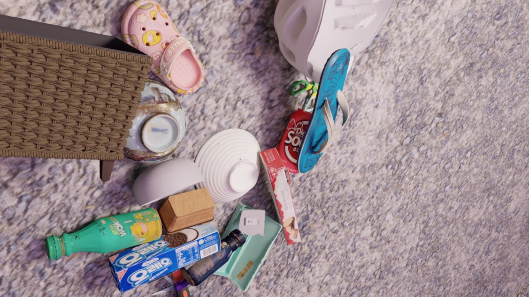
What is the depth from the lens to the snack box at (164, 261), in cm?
88.9
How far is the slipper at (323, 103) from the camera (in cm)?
90.7
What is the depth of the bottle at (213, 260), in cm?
96.2
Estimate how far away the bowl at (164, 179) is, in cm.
82.8
